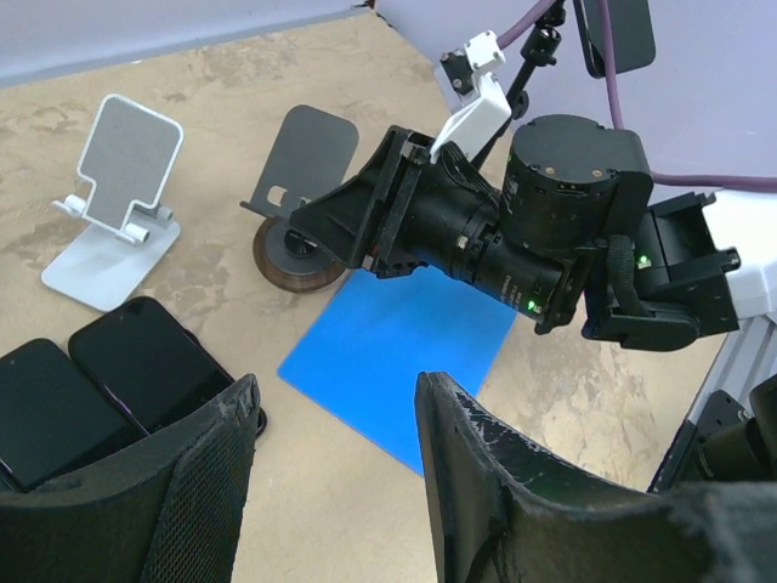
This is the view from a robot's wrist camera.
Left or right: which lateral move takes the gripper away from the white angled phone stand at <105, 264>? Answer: right
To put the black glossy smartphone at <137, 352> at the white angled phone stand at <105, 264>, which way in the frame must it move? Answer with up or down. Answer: up
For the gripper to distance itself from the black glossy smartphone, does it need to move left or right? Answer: right
